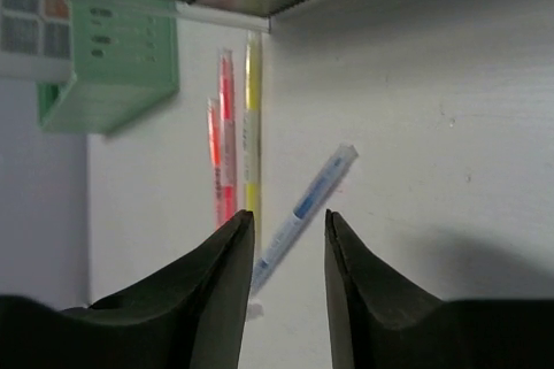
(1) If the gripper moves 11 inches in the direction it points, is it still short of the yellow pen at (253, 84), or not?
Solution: no
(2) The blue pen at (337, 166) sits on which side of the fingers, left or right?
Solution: right
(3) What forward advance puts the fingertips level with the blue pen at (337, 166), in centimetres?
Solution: 6.6 centimetres
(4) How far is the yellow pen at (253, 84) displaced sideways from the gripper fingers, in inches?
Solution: left by 1.2 inches
